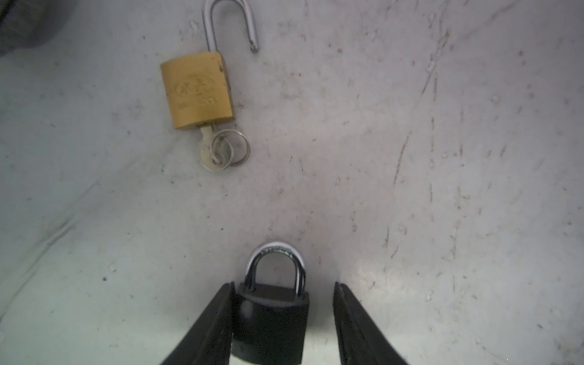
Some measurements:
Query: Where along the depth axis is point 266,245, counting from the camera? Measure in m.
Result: Approximately 0.096 meters.
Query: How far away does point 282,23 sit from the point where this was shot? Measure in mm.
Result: Approximately 86 millimeters.
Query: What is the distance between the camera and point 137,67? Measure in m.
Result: Approximately 0.090 meters.
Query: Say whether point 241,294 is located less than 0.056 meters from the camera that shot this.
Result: No.
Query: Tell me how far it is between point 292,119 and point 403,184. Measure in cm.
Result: Approximately 5.6 centimeters.
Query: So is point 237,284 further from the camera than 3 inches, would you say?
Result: Yes.
